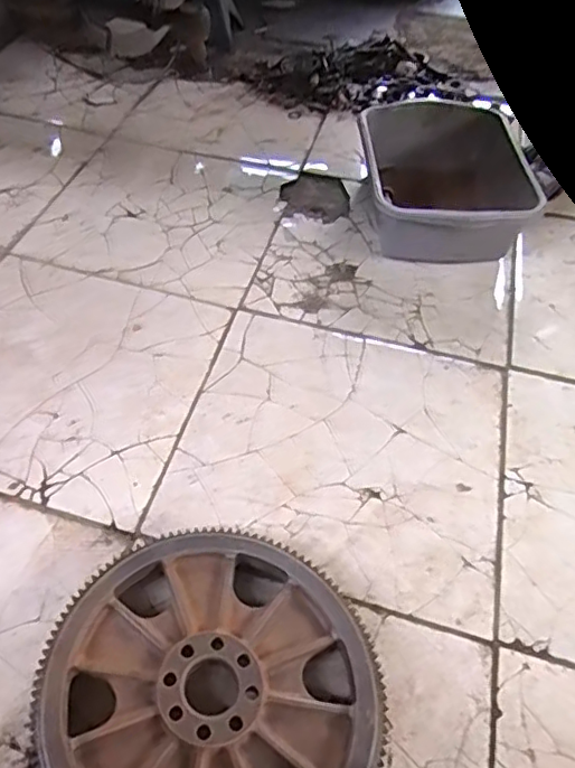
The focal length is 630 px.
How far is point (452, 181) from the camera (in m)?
1.028
